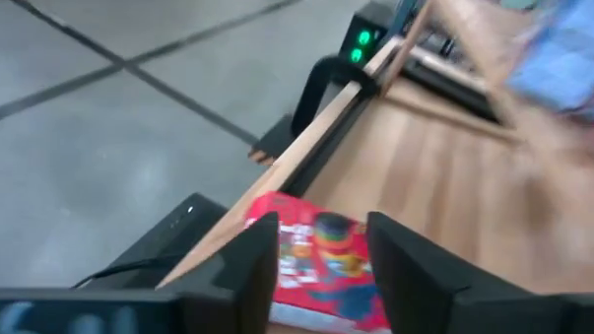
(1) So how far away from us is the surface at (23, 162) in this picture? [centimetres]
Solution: 117.4 centimetres
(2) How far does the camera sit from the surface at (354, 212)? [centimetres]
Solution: 31.5 centimetres
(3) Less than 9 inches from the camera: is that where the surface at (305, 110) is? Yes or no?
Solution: no
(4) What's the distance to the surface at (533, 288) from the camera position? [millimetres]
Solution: 311 millimetres
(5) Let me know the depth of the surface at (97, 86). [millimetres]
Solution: 1561 millimetres
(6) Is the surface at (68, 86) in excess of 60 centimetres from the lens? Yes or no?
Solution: yes
